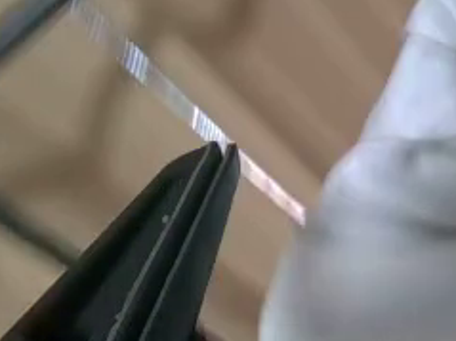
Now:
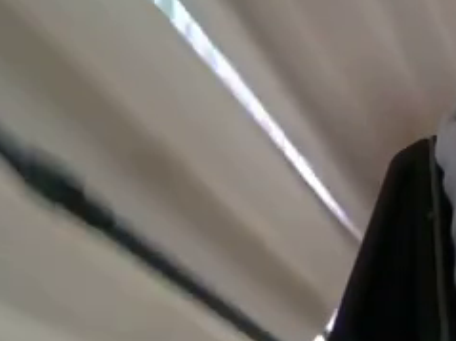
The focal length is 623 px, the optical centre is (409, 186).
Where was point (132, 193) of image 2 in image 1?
[238, 336]
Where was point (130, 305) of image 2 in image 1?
out of view
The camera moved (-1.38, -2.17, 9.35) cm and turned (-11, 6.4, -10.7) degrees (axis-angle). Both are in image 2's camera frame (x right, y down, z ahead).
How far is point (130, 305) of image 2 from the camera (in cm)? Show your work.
Same point in image 1: out of view, so can't triangulate
Estimated depth ≈ 98.5 cm
